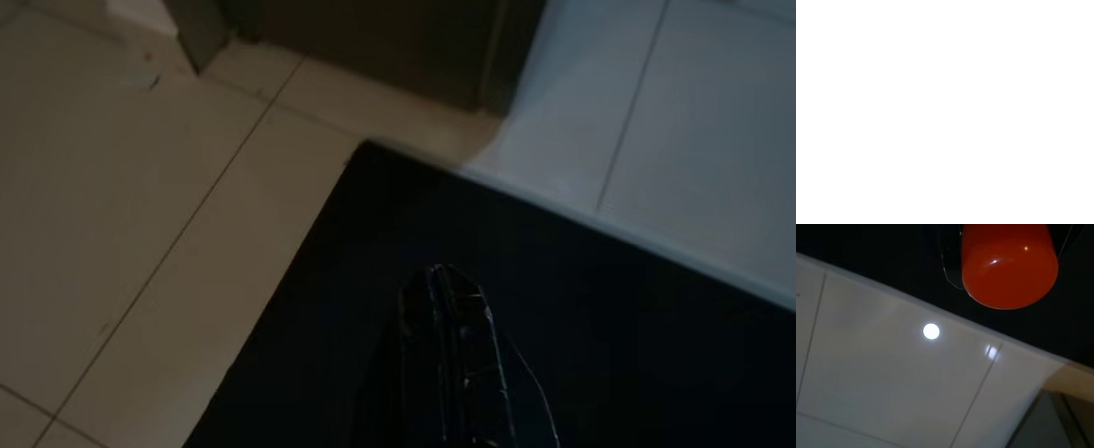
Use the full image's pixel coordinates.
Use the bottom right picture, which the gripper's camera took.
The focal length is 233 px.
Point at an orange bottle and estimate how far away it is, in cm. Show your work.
Location: (1007, 249)
Opposite edges: (961, 247), (1053, 247)
Apparent size = 1053 - 961 = 92 px
Real size ~ 2.6 cm
Distance = focal length * real size / apparent size = 233 * 2.6 / 92 = 6.6 cm
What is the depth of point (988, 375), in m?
0.718
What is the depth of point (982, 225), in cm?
6.6
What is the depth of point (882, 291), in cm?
59.2
